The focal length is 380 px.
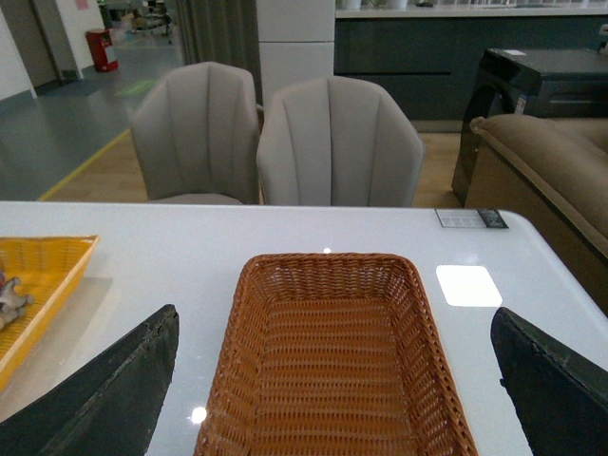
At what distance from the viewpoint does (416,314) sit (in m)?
0.459

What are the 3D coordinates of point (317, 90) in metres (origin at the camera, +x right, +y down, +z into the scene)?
(0.039, -0.397, 1.056)

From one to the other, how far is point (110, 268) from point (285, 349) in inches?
14.01

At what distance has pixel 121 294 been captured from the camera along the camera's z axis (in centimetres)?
59.3

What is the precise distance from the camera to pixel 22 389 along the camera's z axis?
45.4 centimetres

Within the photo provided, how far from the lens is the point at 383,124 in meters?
1.045

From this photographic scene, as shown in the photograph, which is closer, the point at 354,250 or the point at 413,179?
the point at 354,250

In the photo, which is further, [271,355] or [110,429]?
[271,355]

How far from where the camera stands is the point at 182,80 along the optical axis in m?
1.292

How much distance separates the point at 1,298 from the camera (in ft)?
1.752

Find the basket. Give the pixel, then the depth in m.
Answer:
(328,262), 0.544 m

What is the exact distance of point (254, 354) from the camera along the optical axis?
0.456m

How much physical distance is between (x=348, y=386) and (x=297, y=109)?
0.816 metres

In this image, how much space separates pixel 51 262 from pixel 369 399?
1.784 feet

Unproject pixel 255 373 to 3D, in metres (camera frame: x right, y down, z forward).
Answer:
(-0.057, 0.166, 0.443)

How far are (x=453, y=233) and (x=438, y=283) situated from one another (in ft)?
0.584

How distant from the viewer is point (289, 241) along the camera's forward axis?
0.705 meters

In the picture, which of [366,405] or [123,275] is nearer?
[366,405]
